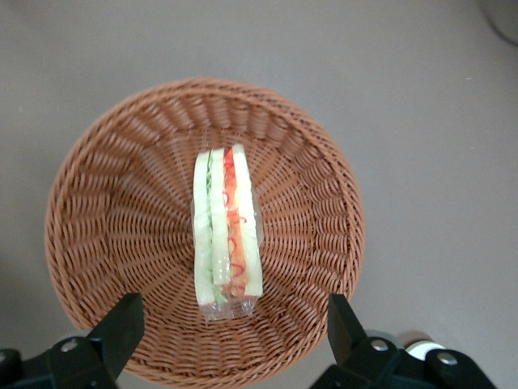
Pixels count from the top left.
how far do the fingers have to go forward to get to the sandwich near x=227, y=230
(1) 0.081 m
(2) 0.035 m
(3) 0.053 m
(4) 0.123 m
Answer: 1
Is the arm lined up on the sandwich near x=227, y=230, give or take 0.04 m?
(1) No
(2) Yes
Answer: 2
